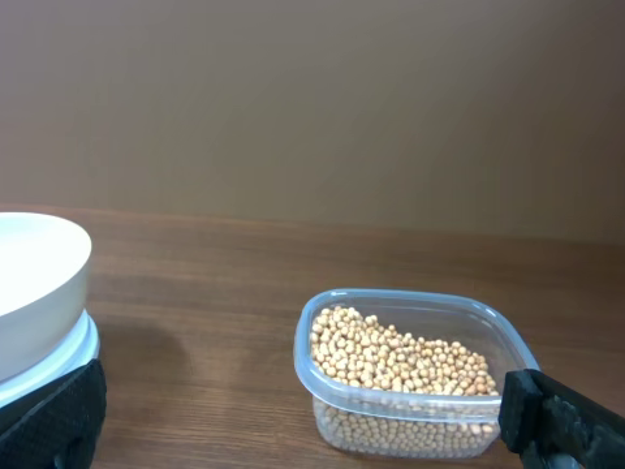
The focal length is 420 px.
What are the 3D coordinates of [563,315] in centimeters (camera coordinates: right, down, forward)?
(27.7, 9.0, 46.5)

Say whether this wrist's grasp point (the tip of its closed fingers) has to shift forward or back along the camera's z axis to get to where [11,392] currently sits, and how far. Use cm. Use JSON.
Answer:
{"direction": "forward", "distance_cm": 17.5}

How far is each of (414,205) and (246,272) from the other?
278mm

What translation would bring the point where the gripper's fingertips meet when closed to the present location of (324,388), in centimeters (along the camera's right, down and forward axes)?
(0.8, 5.8, 15.9)

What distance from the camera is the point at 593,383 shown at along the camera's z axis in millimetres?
371

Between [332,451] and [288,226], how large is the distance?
1.214 ft

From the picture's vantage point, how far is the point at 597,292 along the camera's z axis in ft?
1.686

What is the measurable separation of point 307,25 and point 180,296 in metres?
0.362

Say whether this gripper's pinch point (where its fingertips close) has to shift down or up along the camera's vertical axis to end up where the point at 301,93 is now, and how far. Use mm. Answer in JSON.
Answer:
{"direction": "up", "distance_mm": 223}

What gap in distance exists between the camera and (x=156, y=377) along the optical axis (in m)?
0.344

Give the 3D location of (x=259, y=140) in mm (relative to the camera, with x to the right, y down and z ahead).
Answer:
(-73, -131, 588)

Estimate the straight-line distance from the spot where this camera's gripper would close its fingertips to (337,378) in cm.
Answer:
18.4

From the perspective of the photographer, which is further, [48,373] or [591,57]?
[591,57]

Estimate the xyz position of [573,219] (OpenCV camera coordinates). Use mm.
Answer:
(394, -23, 634)

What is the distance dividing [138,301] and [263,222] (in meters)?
0.241

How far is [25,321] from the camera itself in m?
0.256

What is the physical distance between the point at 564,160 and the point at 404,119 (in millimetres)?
239

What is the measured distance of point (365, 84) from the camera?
554 mm

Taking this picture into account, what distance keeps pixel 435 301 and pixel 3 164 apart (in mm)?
629

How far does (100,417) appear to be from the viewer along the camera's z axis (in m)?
0.092

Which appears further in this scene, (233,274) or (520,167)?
(520,167)

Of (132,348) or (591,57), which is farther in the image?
(591,57)

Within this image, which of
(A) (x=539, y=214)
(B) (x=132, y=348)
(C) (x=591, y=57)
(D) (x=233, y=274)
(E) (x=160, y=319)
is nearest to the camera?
(B) (x=132, y=348)

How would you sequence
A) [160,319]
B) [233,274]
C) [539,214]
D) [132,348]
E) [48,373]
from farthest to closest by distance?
[539,214] > [233,274] > [160,319] > [132,348] > [48,373]

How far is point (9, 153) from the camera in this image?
1.965 feet

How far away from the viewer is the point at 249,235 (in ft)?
1.927

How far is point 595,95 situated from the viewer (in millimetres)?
557
